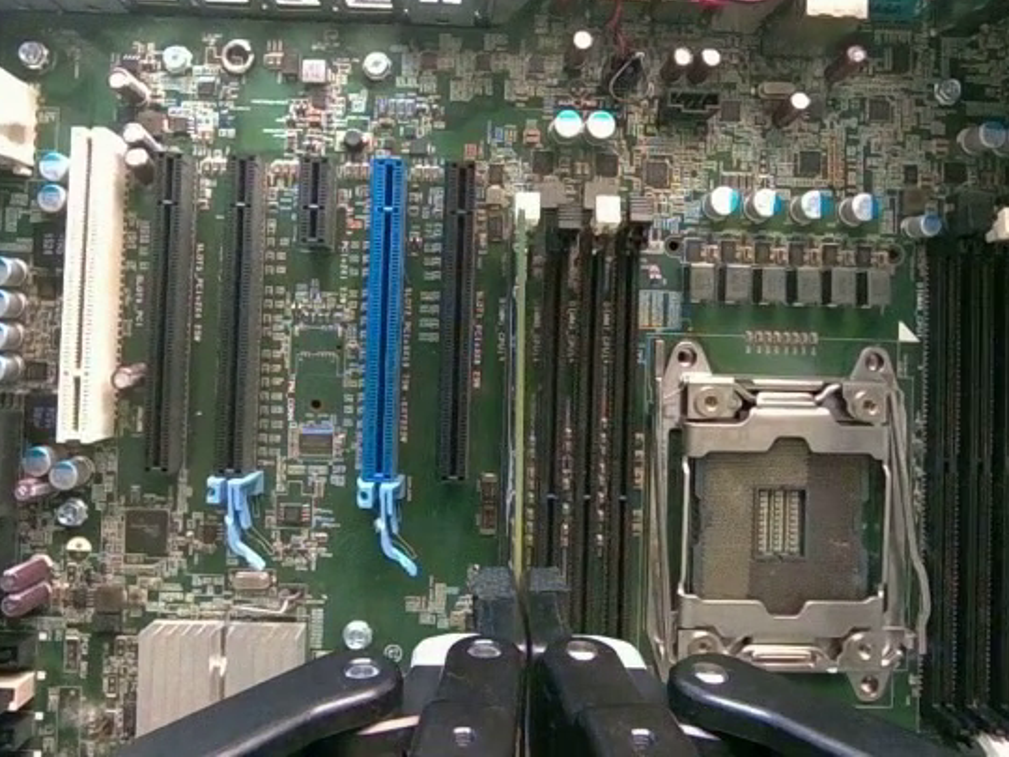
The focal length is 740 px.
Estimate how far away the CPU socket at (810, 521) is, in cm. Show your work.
Physical size ≈ 7.9 cm
Edges: (650, 515), (914, 525)
Size in the image = √((914 - 650)² + (525 - 515)²) = 264 px
Distance = focal length · physical size / size in the image = 740 · 7.9 / 264 = 22.1 cm
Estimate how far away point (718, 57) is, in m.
0.210
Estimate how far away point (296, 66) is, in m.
0.218
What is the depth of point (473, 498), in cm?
21.6
